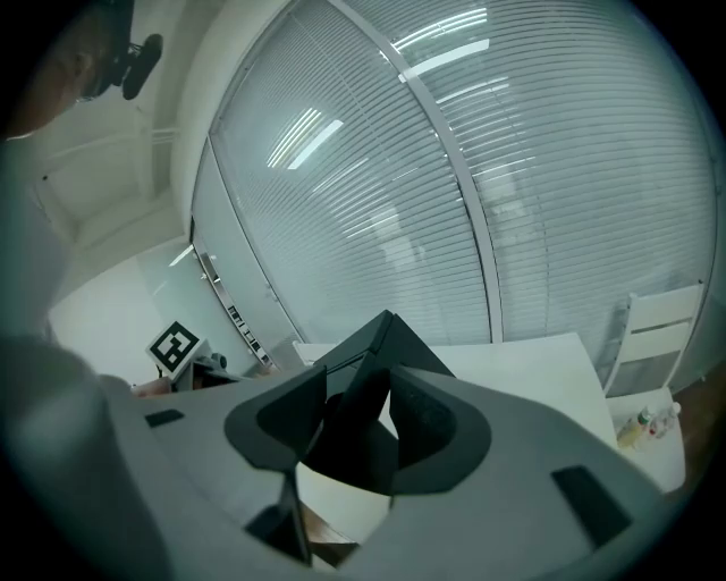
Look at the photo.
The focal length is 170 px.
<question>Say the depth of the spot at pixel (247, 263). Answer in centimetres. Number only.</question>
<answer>103.0</answer>
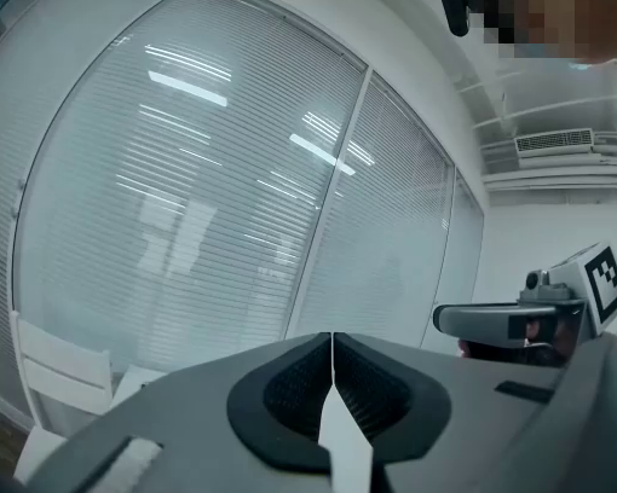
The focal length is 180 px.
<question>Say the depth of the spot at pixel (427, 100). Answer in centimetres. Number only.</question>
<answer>101.9</answer>
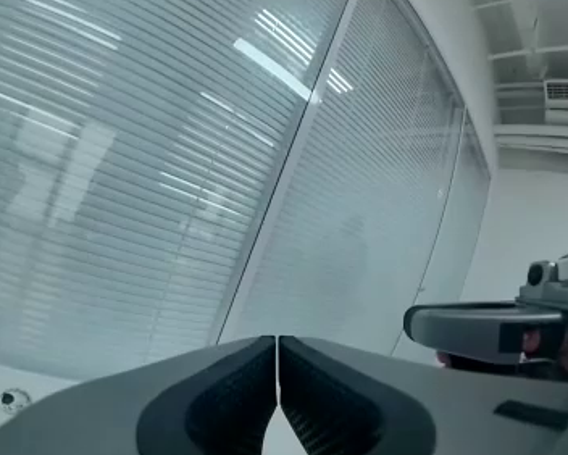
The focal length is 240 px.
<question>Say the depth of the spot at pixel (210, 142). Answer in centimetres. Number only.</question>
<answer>48.4</answer>
